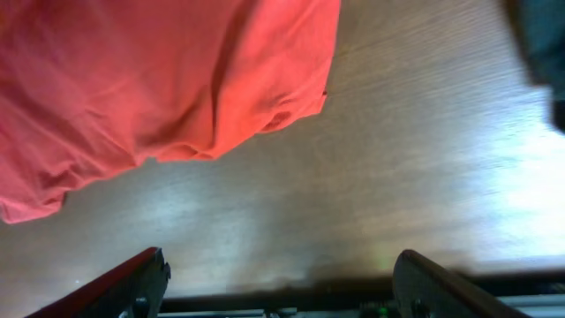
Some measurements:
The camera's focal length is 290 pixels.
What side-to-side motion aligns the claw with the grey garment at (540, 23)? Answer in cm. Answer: Should be 16.1cm right.
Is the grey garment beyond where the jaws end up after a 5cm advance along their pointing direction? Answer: Yes.
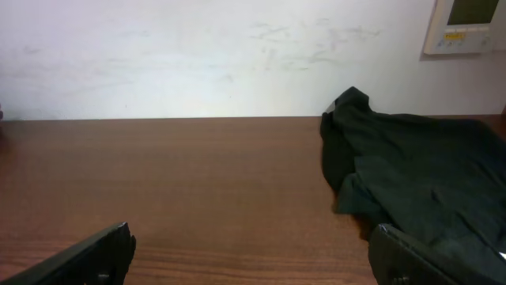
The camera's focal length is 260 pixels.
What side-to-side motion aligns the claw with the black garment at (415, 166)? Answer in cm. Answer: Should be 24.4cm right.
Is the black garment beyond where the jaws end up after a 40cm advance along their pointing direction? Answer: No.
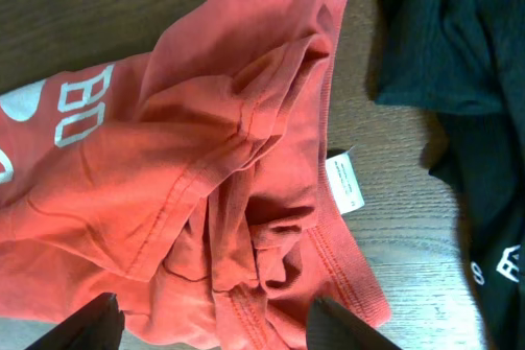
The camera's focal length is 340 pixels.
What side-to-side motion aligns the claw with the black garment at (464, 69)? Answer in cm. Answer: Should be 11.3cm right.
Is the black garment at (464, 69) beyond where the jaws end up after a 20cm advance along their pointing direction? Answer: No.
